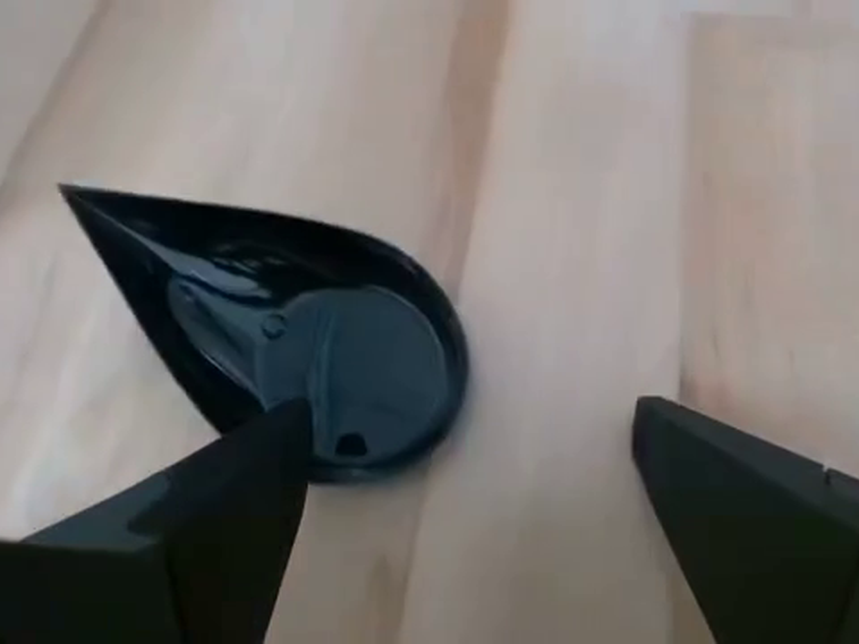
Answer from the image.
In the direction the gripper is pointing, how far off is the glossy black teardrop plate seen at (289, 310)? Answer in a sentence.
The approach depth from the fingertips to the glossy black teardrop plate seen at (289, 310) is about 0.013 m.

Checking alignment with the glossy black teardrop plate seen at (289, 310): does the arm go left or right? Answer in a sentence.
In the photo, the glossy black teardrop plate seen at (289, 310) is found to the left of the gripper.

